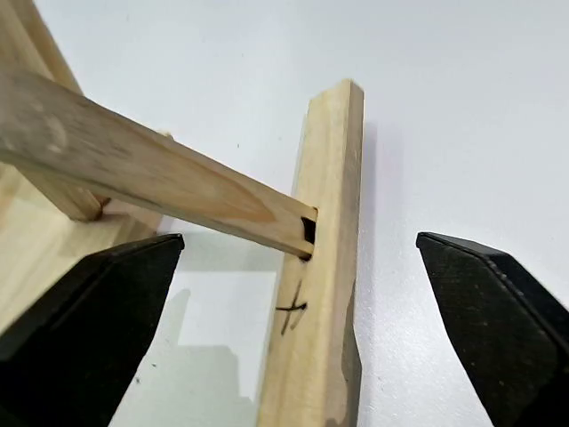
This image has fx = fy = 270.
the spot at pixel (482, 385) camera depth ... 6.6 cm
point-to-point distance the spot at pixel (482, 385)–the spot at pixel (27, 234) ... 22.3 cm
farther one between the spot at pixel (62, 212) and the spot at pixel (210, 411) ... the spot at pixel (62, 212)
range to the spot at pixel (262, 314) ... 14.4 cm
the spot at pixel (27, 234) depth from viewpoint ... 15.5 cm
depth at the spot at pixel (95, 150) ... 7.8 cm
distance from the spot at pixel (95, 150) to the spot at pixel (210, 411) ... 12.0 cm
